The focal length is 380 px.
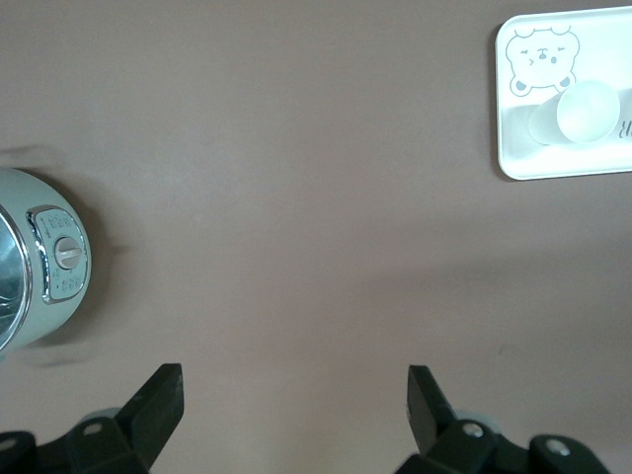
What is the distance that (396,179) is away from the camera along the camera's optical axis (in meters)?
0.549

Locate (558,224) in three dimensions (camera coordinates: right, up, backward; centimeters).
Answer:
(35.3, 2.5, -56.0)

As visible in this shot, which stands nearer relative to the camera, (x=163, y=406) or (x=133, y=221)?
(x=163, y=406)

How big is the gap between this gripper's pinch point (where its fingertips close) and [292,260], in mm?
400

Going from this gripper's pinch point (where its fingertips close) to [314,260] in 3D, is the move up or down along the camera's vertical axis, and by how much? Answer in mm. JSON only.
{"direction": "up", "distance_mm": 35}

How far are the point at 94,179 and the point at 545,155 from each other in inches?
25.51

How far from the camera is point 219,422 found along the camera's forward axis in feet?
1.940

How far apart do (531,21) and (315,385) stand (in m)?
0.606

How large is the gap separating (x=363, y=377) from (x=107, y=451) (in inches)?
20.85

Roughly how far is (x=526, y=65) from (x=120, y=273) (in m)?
0.653

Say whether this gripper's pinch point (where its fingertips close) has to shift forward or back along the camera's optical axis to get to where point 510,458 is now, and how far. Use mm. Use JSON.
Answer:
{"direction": "back", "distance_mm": 65}

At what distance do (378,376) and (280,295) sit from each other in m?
0.195

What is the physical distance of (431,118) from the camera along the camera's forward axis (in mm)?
540

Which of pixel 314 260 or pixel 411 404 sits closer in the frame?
pixel 411 404

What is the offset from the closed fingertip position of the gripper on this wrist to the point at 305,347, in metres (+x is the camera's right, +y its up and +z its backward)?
(-0.010, -0.097, -0.414)

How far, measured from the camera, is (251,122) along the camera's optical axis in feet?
1.764

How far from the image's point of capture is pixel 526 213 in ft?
1.828

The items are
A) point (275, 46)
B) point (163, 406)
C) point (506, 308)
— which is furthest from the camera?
point (506, 308)

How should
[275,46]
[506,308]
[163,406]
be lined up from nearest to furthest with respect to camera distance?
[163,406]
[275,46]
[506,308]

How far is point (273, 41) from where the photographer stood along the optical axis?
525 millimetres

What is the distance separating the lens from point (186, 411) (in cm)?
58.9

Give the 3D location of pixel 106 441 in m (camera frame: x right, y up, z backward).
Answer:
(-0.056, -0.053, -0.099)

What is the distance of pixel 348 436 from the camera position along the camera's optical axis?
596mm

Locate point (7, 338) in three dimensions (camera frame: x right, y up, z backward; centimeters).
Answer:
(-35.7, -11.1, -43.4)

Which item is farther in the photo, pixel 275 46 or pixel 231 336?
pixel 231 336

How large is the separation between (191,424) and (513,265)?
54.9cm

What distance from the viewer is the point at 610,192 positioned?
555 mm
